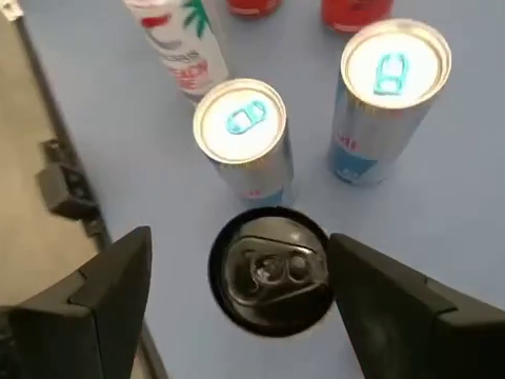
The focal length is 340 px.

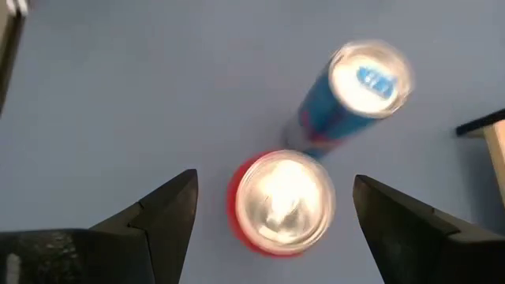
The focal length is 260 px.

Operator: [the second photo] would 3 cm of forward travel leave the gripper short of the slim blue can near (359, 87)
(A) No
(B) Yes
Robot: B
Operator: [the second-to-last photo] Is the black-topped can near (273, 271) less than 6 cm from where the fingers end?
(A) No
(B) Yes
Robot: B
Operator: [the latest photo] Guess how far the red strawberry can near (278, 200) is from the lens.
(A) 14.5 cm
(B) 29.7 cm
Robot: A
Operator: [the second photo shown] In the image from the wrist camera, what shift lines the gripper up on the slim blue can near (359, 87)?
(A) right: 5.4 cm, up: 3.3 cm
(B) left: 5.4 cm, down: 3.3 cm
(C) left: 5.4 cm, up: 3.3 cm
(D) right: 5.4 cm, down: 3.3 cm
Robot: A
